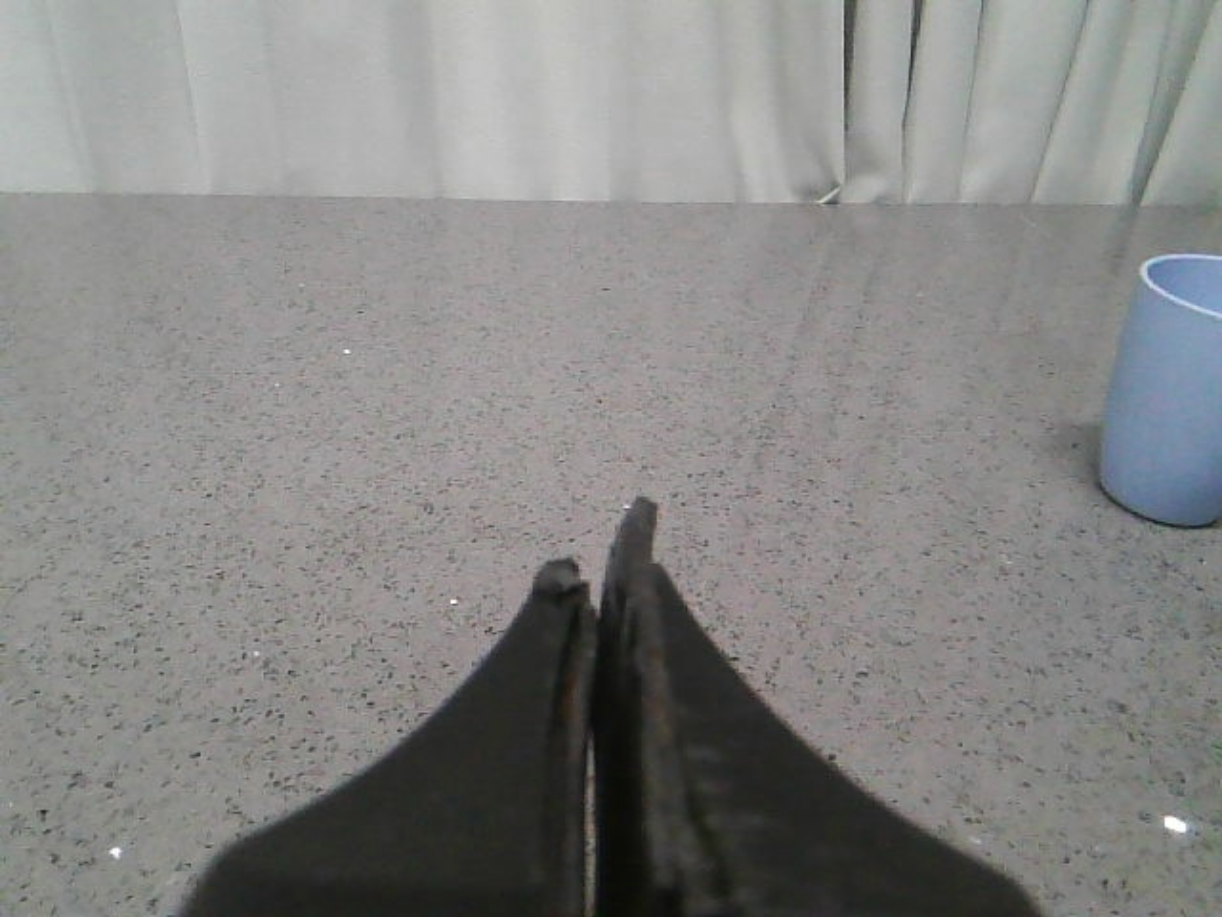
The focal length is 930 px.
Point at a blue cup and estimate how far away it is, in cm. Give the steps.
Location: (1159, 469)
Opposite edges: (1160, 256), (1160, 520)
Span in the image = 520 − 256 = 264 px
Actual span ≈ 11.7 cm
Distance = focal length × actual span / span in the image = 930 × 11.7 / 264 = 41.2 cm
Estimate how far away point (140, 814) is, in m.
0.279
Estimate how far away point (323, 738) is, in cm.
30.6
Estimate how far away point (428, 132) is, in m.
0.758
